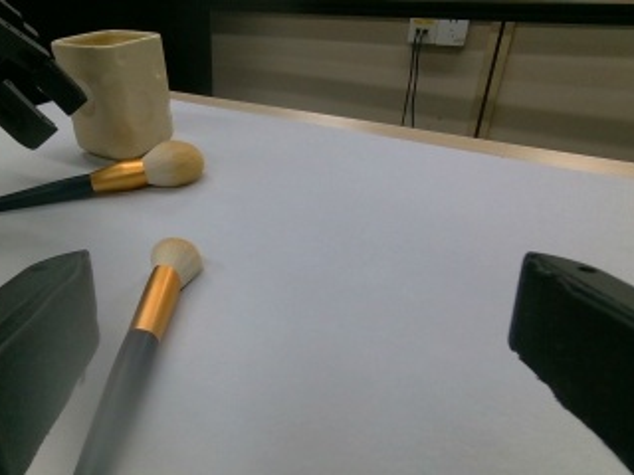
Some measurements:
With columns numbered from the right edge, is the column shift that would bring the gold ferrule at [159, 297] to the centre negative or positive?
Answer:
negative
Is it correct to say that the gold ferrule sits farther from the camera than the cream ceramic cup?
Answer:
no
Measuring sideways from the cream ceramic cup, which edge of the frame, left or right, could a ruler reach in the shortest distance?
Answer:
left
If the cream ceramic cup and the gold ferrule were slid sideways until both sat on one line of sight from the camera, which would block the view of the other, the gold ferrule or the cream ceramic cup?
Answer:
the gold ferrule
